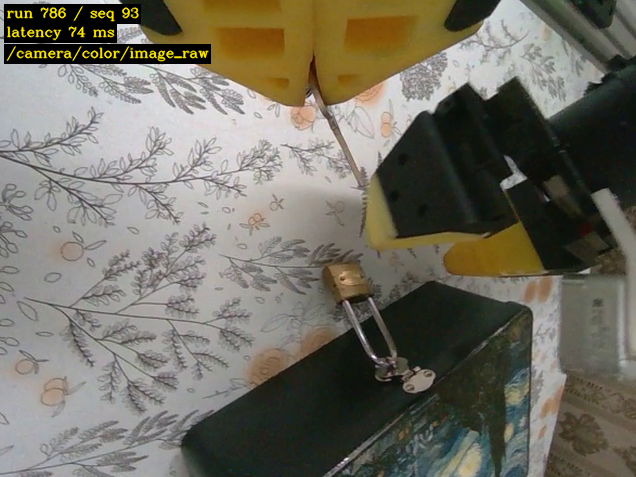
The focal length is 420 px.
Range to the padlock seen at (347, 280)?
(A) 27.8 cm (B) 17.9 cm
A
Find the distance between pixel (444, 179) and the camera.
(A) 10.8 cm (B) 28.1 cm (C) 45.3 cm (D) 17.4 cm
D
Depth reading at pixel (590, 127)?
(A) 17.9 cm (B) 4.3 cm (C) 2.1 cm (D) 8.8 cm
A
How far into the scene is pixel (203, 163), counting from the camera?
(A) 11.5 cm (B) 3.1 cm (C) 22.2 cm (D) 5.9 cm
C
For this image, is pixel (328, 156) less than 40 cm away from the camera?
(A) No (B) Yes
B
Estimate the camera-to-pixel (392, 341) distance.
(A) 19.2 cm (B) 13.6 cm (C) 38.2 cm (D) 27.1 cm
D
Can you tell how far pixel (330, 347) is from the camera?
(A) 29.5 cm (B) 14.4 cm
A
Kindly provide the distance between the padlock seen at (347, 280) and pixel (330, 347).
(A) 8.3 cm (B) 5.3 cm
B
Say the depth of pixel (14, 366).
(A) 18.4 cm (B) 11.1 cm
A
